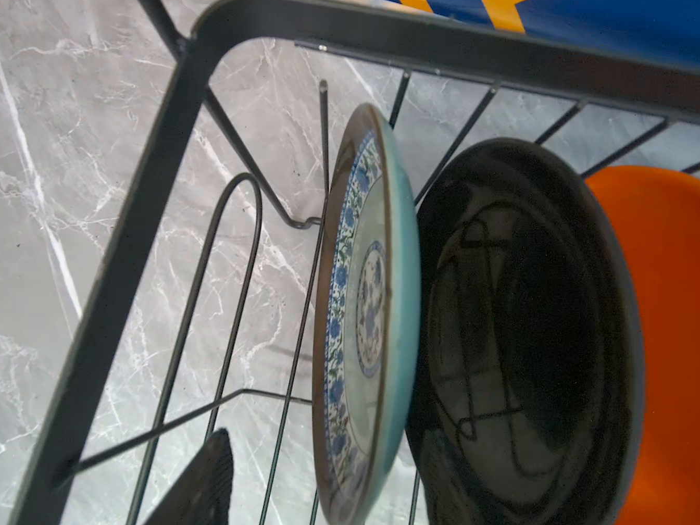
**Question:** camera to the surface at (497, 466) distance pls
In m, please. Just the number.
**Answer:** 0.129

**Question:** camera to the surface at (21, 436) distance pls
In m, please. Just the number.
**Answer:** 0.208

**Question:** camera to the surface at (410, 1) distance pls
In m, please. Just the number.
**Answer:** 0.293

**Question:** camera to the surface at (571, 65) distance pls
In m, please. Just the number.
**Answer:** 0.093

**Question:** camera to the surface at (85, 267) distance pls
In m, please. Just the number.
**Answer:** 0.226

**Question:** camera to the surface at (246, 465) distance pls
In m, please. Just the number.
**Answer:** 0.214

